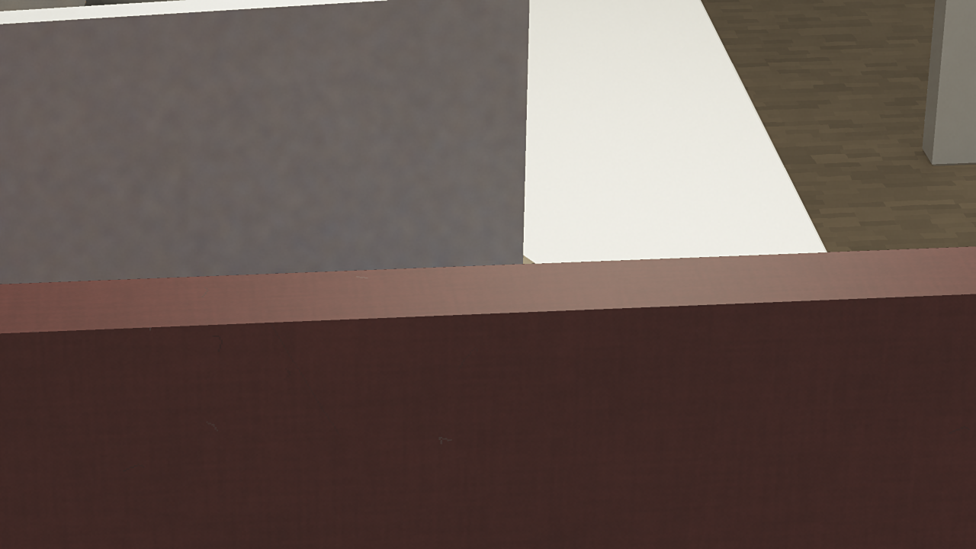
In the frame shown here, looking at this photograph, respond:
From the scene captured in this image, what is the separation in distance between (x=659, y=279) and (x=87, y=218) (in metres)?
0.56

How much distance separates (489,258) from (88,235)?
0.15 m

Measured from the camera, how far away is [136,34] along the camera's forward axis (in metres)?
1.08

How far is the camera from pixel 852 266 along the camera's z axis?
0.59 m

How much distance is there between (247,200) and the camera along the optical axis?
1.12 metres

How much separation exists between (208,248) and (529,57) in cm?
52.9

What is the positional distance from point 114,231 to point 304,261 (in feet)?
0.23

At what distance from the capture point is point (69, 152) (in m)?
1.10

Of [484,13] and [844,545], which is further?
[484,13]

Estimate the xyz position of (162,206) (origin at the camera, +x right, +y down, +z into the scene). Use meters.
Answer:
(-0.118, -0.025, 1.115)

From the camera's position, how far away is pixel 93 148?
1099 millimetres

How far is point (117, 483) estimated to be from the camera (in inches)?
22.62

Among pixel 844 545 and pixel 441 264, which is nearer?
pixel 844 545

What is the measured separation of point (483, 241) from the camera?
45.22 inches

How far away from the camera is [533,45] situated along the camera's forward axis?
5.398 ft

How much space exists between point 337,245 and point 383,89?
0.06 metres

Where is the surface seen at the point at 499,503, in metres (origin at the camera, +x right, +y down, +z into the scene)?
(0.002, 0.044, 0.587)

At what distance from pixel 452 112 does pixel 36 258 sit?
16.0 cm

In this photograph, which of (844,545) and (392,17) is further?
(392,17)

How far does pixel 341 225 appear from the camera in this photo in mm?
1133

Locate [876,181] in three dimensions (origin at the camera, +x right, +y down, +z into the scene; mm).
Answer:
(408, -97, 3241)
